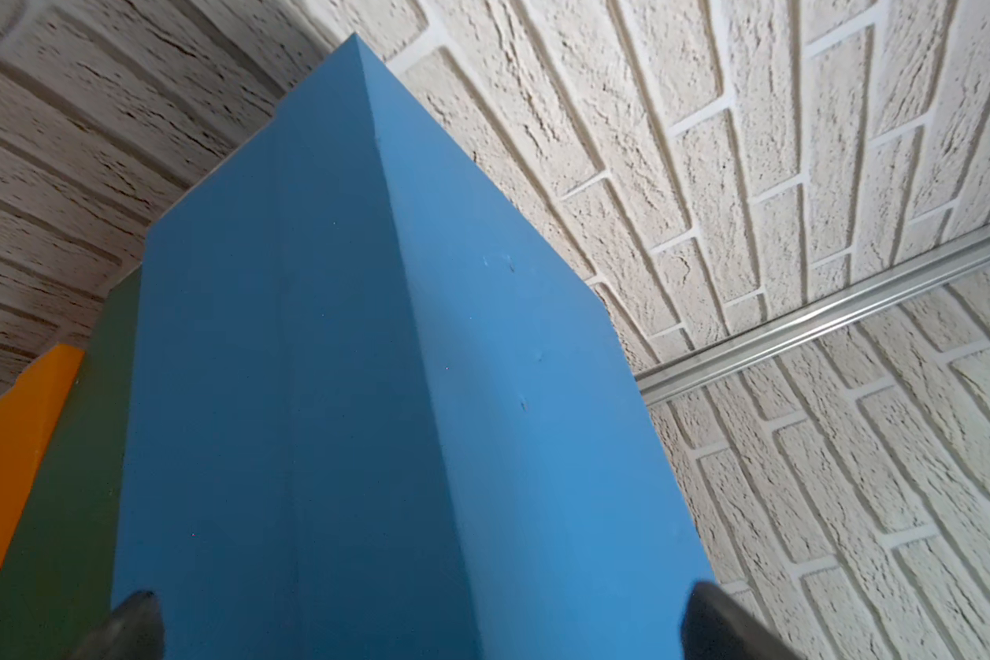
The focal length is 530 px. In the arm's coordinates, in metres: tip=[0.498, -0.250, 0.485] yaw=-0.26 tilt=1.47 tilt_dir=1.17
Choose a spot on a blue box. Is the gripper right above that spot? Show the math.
Blue box: pixel (380, 429)
Where the gripper would land: (401, 608)
Gap right in the picture ≈ -0.012 m
Gap up in the picture ≈ 0.031 m
Picture right, in the arm's axes = (cos(yaw), sin(yaw)) = (cos(-0.26), sin(-0.26)) = (0.966, -0.257)
Picture up, in the arm's axes = (-sin(yaw), cos(yaw)) = (0.257, 0.966)
Move = gap right * picture right + gap up * picture up = -0.012 * (0.966, -0.257) + 0.031 * (0.257, 0.966) = (-0.004, 0.033) m
New position = tip + move = (0.498, -0.250) + (-0.004, 0.033) = (0.494, -0.217) m
Distance to move = sqrt((-0.004)^2 + 0.033^2) = 0.033 m
Lined up (within 0.02 m)? 0.033 >= 0.02, so no
